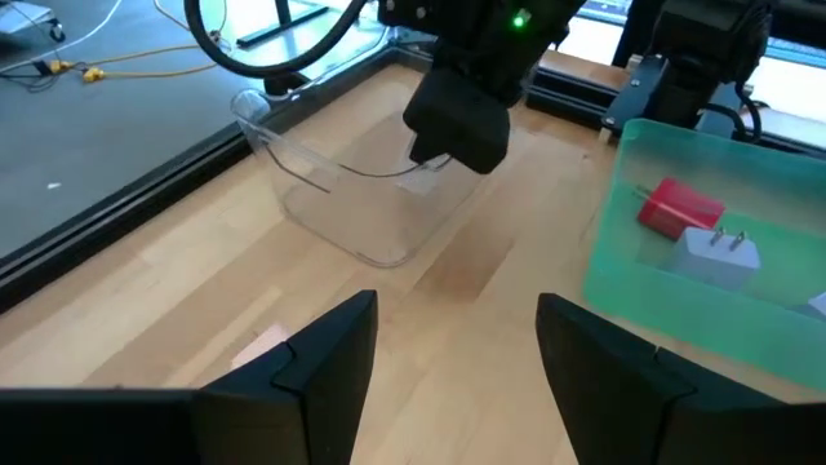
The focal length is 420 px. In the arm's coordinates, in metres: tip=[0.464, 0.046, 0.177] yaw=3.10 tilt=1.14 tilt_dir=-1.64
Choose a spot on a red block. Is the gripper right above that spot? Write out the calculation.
Red block: at (678, 208)
Spot straight below the gripper: below the picture
Gap right in the picture ≈ 0.227 m
Gap up in the picture ≈ 0.213 m
Picture right, in the arm's axes = (cos(yaw), sin(yaw)) = (cos(3.10), sin(3.10)) = (-0.999, 0.042)
Picture up, in the arm's axes = (-sin(yaw), cos(yaw)) = (-0.042, -0.999)
Move = gap right × picture right + gap up × picture up = 0.227 × (-0.999, 0.042) + 0.213 × (-0.042, -0.999) = (-0.236, -0.203) m
New position = tip + move = (0.464, 0.046) + (-0.236, -0.203) = (0.228, -0.157) m
Distance to move = √((-0.236)² + (-0.203)²) = 0.311 m
Lined up (within 0.02 m)? 0.311 ≥ 0.02, so no
